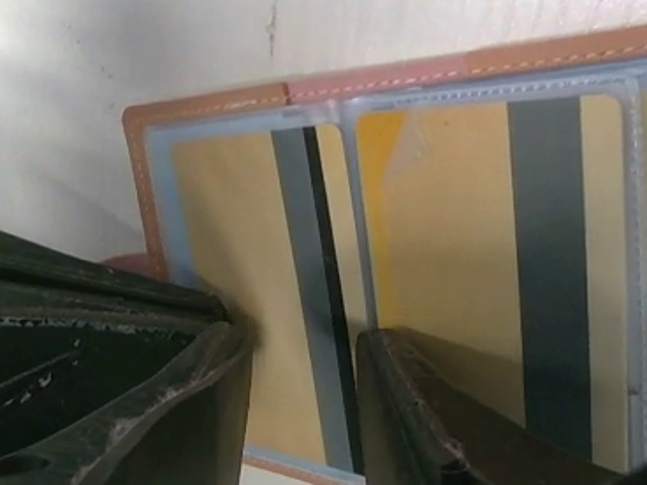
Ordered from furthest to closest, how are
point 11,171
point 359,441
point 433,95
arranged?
point 11,171
point 359,441
point 433,95

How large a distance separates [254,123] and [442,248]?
56mm

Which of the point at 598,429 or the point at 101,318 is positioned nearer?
the point at 598,429

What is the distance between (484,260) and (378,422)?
0.121 feet

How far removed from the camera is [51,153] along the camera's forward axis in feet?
0.72

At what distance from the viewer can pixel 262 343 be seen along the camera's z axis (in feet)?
0.57

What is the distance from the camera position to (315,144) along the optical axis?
0.15 m

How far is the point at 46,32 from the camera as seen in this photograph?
0.683ft

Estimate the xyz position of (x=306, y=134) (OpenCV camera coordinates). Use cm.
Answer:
(-0.4, -2.4, 15.5)

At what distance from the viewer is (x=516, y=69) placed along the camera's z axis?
126 millimetres

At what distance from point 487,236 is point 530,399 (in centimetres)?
3.2

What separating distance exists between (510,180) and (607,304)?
0.03 metres

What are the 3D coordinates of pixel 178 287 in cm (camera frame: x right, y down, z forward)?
(-3.8, 1.2, 18.0)

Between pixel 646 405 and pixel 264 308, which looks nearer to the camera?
pixel 646 405

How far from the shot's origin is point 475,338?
137 mm

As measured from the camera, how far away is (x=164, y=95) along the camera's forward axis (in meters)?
0.18

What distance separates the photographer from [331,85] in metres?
0.15

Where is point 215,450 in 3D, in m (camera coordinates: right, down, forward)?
(-0.016, 0.031, 0.103)

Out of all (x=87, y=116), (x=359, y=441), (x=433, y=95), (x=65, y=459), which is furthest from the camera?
(x=87, y=116)

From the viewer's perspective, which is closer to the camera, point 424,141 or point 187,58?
point 424,141

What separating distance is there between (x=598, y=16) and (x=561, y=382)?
0.07 metres

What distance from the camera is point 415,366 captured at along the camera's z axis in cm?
11.4

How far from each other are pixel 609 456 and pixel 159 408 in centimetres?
8.3
